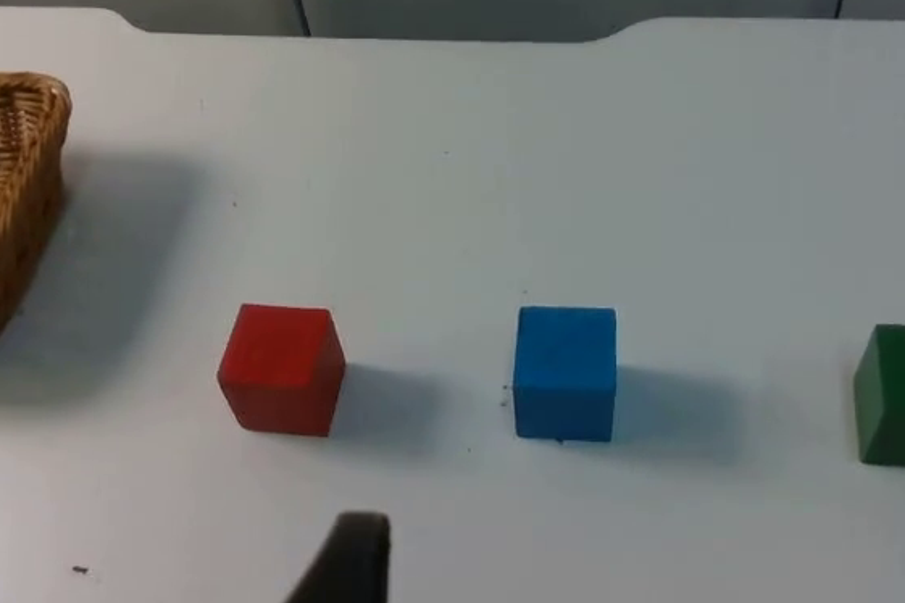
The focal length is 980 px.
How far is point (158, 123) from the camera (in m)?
0.703
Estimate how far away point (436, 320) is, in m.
0.566
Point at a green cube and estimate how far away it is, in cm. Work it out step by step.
Position in the image: (900, 395)
Edge pixels: (899, 324), (899, 466)
Apparent size = 466 - 324 = 142 px
Real size ≈ 6.8 cm
Depth = focal length · real size / apparent size = 980 · 6.8 / 142 = 46.9 cm
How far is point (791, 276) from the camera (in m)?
0.554
